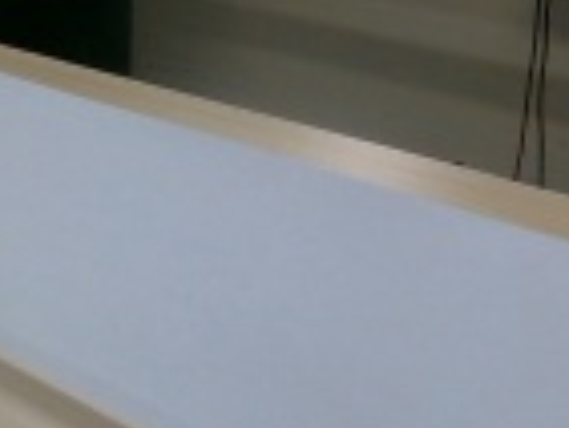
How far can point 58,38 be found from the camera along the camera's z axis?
4.776ft

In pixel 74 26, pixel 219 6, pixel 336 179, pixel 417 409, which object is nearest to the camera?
pixel 417 409

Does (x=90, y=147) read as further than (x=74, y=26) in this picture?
No

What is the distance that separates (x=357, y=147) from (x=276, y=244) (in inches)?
7.52

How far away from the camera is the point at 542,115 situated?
5.084ft

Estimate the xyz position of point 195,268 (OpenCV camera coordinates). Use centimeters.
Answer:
(-3.8, 2.3, 37.0)

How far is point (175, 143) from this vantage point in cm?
49.8

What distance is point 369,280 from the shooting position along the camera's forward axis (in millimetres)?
369

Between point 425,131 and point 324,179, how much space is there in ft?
4.037

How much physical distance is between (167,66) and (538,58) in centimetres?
79.0

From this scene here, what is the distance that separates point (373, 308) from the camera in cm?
34.9

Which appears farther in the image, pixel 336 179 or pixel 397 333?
pixel 336 179

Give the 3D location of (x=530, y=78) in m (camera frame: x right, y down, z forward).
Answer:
(0.414, -0.225, 1.532)

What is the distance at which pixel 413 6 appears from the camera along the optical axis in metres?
1.590

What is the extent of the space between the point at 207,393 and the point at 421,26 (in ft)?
4.537

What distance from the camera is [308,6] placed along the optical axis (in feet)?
5.558

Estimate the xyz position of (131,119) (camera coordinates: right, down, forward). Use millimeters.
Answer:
(-93, -56, 530)

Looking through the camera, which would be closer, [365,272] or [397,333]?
[397,333]

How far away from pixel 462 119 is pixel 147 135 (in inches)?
46.58

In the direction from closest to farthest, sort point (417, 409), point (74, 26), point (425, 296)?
1. point (417, 409)
2. point (425, 296)
3. point (74, 26)

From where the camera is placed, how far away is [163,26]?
1886 mm

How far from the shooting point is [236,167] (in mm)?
470

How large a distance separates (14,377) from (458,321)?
16.9 centimetres
